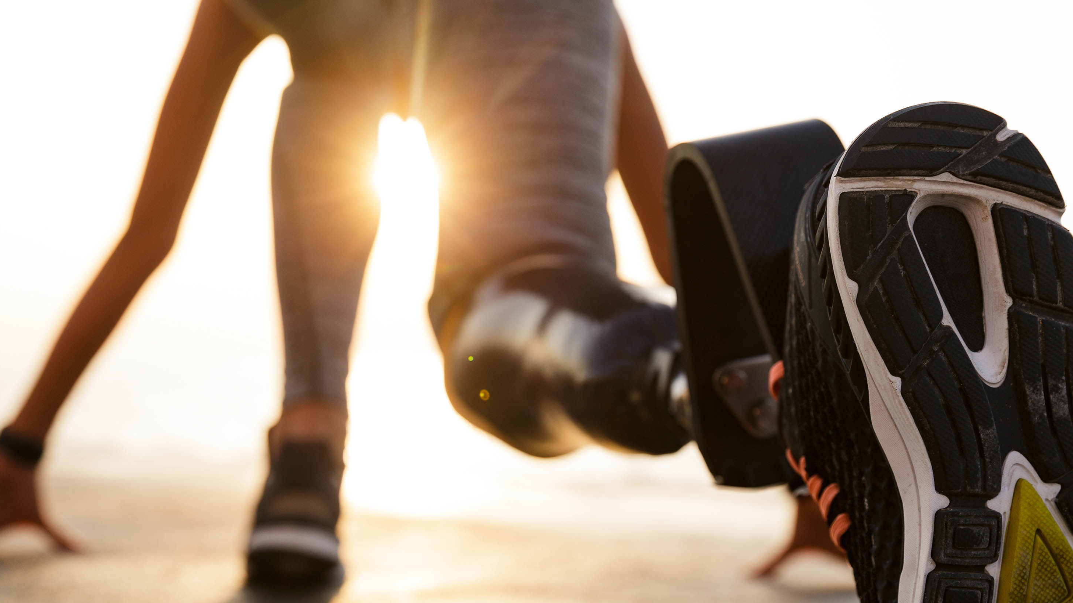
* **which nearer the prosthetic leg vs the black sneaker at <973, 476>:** the black sneaker
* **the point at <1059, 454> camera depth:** 47.8 centimeters
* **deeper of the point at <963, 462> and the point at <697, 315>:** the point at <697, 315>
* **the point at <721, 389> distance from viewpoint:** 61.1 centimeters
